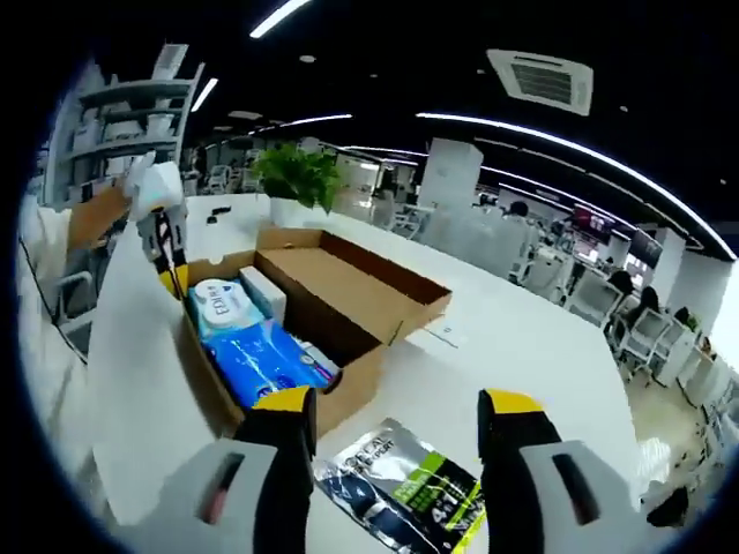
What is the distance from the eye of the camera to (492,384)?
0.291 metres

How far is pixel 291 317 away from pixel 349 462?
193mm

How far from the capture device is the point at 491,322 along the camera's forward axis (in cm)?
48.4

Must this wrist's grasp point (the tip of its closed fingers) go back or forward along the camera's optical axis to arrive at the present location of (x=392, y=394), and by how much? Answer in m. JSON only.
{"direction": "forward", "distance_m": 0.136}

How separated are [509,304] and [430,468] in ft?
1.773

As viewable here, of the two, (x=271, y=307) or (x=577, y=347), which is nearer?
(x=271, y=307)

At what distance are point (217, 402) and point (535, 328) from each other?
0.591 m

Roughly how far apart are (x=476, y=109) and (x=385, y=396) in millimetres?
3455

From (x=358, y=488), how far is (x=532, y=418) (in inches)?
6.20

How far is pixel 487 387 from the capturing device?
0.940ft

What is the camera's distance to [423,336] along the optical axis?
0.404 metres

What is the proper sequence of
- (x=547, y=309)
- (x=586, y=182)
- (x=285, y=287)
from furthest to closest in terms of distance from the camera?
(x=586, y=182)
(x=547, y=309)
(x=285, y=287)

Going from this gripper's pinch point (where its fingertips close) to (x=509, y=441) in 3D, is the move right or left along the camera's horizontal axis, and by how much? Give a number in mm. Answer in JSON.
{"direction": "right", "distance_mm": 29}

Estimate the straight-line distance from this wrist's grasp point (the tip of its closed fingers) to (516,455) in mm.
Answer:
80

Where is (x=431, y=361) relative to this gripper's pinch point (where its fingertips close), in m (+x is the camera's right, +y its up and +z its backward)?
(0.050, -0.061, -0.206)

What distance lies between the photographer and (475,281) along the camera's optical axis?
77.7 cm

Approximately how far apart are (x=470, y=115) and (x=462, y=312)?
131.97 inches

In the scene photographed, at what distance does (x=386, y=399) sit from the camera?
9.97 inches

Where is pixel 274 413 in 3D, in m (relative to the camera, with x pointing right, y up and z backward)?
(-0.043, -0.049, -0.073)

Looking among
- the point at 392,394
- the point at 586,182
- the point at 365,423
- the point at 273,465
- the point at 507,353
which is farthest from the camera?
the point at 586,182

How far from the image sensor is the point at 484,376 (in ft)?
1.014

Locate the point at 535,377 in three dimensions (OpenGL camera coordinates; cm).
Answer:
(22.5, -15.0, -30.5)

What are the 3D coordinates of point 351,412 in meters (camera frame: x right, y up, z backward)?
(-0.038, -0.135, -0.221)

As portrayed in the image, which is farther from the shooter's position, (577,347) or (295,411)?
(577,347)

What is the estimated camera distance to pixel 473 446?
19.4 centimetres

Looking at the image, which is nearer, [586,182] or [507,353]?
[507,353]

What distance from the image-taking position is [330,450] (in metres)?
0.176
